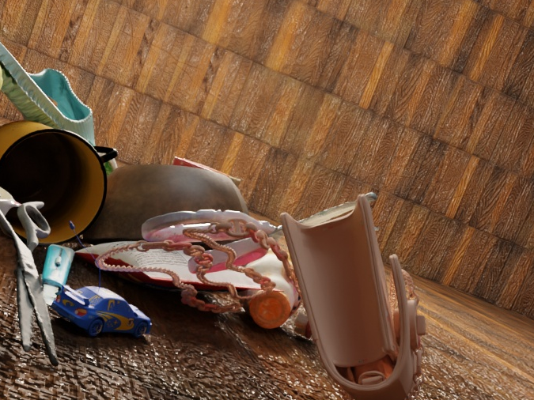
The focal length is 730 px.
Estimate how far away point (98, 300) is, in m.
0.429
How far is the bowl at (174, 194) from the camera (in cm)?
70.2
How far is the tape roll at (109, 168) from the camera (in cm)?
76.1
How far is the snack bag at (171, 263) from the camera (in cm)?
61.9
